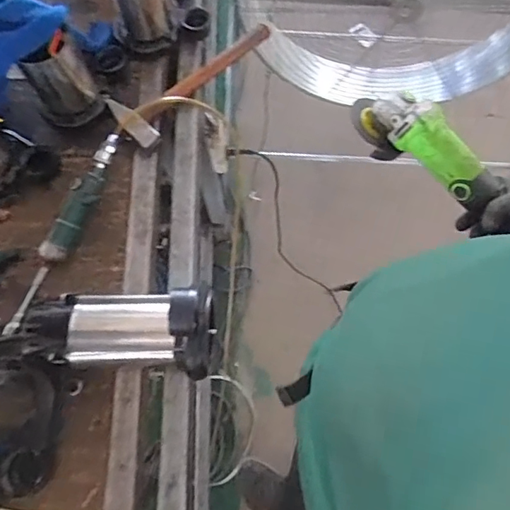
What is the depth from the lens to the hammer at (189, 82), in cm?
90.1
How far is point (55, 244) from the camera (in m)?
0.730
